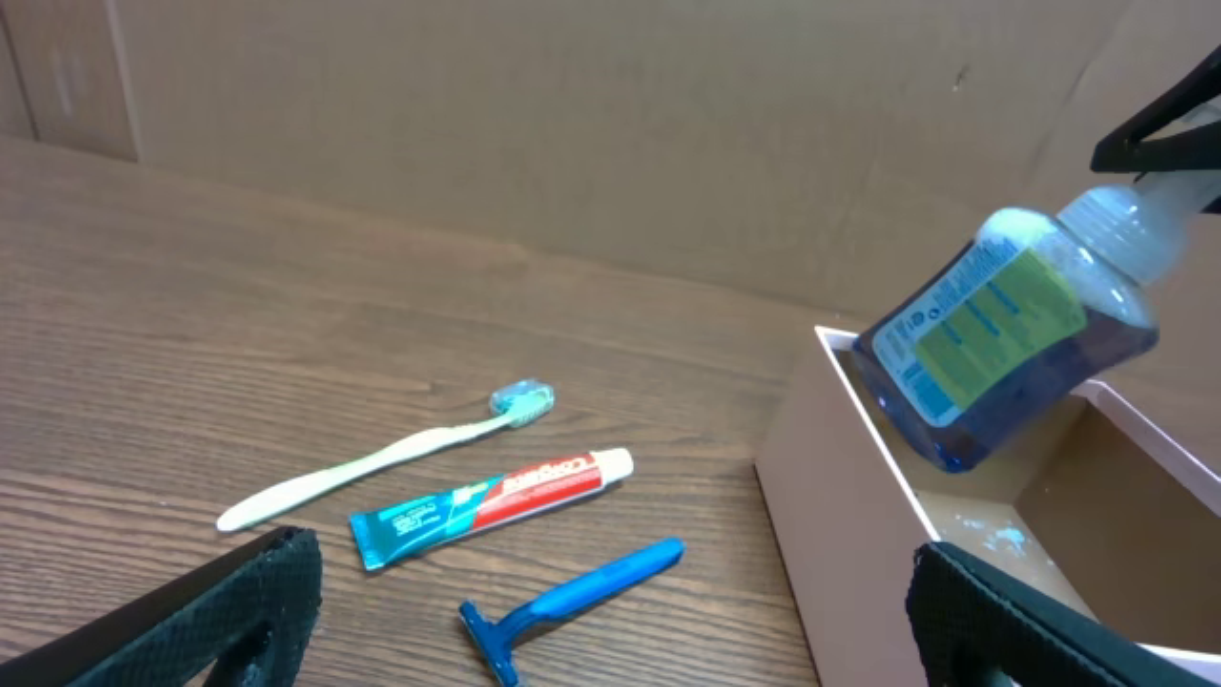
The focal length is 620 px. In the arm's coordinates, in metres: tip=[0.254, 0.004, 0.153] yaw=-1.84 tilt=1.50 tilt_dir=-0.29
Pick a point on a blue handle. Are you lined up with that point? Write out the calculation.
Blue handle: at (634, 569)
Spot straight below the gripper: below the image
Gap right in the image ≈ 0.048 m
Gap up in the image ≈ 0.131 m
Image right, in the arm's axes = (cos(yaw), sin(yaw)) = (cos(-1.84), sin(-1.84)) = (-0.266, -0.964)
Image up, in the arm's axes = (-sin(yaw), cos(yaw)) = (0.964, -0.266)
Move = gap right * image right + gap up * image up = 0.048 * (-0.266, -0.964) + 0.131 * (0.964, -0.266) = (0.114, -0.081) m
Target = tip + move = (0.254, 0.004) + (0.114, -0.081) = (0.368, -0.077) m
Length of the move = sqrt(0.114^2 + (-0.081)^2) = 0.140 m
Lined up (within 0.02 m)? 0.140 >= 0.02, so no
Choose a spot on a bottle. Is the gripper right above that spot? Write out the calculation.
Bottle: at (1033, 313)
Spot straight below the gripper: below the image
Gap right in the image ≈ 0.173 m
Gap up in the image ≈ 0.152 m
Image right, in the arm's axes = (cos(yaw), sin(yaw)) = (cos(-1.84), sin(-1.84)) = (-0.266, -0.964)
Image up, in the arm's axes = (-sin(yaw), cos(yaw)) = (0.964, -0.266)
Move = gap right * image right + gap up * image up = 0.173 * (-0.266, -0.964) + 0.152 * (0.964, -0.266) = (0.101, -0.207) m
Target = tip + move = (0.254, 0.004) + (0.101, -0.207) = (0.355, -0.203) m
Length of the move = sqrt(0.101^2 + (-0.207)^2) = 0.230 m
Lined up (within 0.02 m)? 0.230 >= 0.02, so no
